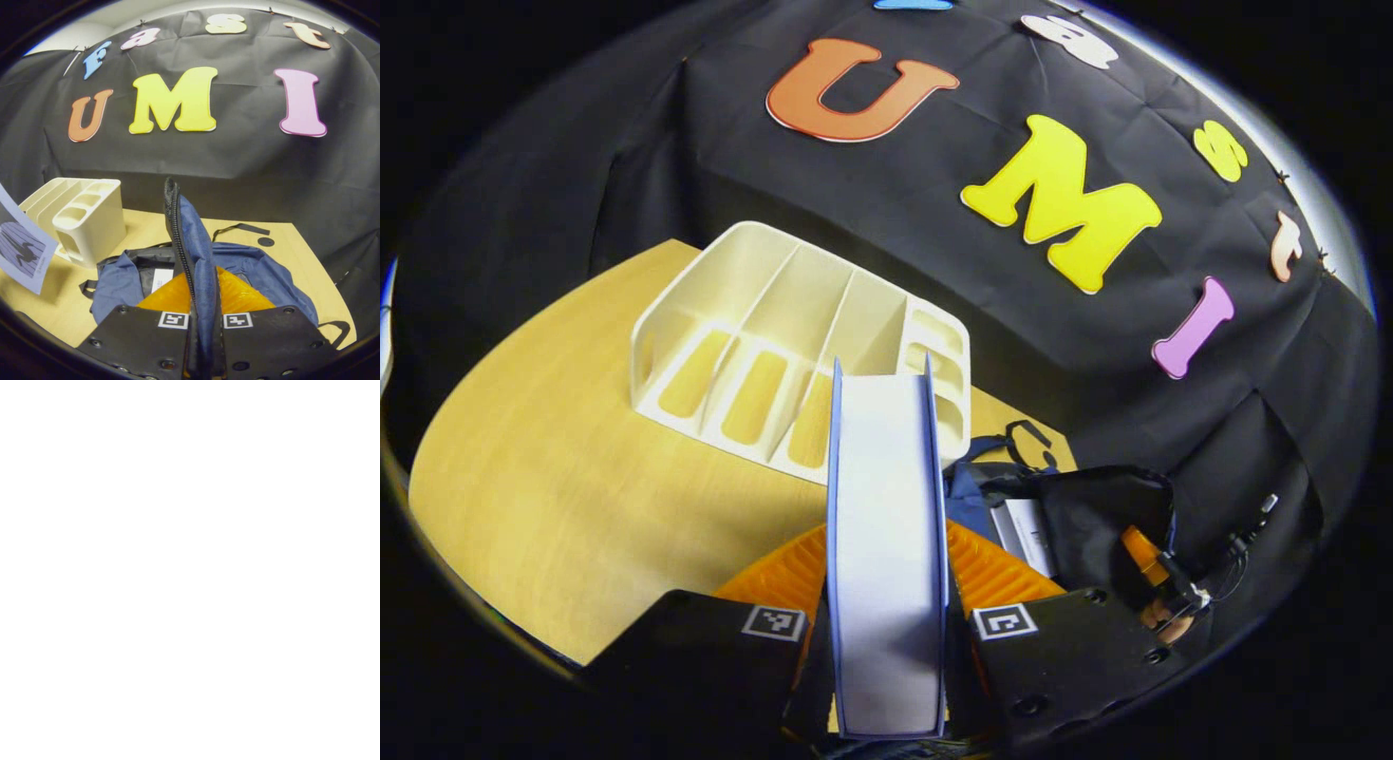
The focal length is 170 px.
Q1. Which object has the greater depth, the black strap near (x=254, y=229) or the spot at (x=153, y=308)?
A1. the black strap near (x=254, y=229)

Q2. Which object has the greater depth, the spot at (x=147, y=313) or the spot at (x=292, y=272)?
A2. the spot at (x=292, y=272)

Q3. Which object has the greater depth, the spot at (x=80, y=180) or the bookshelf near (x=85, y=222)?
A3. the spot at (x=80, y=180)

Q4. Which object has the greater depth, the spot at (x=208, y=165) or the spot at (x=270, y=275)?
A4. the spot at (x=208, y=165)

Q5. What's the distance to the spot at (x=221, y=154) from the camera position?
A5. about 54.7 cm

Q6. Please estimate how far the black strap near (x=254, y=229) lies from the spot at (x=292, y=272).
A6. about 24.5 cm

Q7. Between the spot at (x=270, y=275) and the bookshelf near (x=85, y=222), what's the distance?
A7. about 40.0 cm

